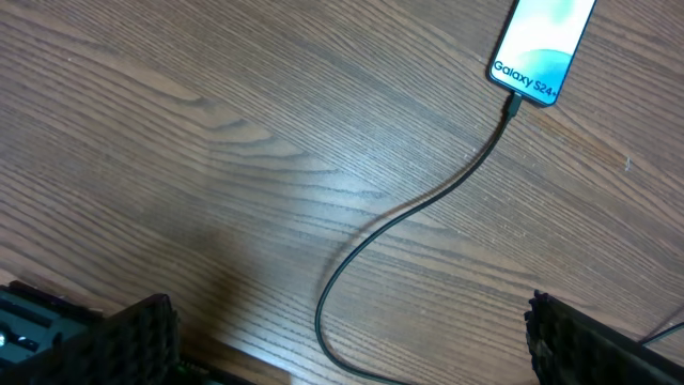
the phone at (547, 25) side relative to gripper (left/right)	Right.
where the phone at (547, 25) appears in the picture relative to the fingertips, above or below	Above.
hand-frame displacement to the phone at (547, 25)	Right 200 mm, then up 72 mm, then forward 303 mm.
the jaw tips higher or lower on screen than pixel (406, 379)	Higher.
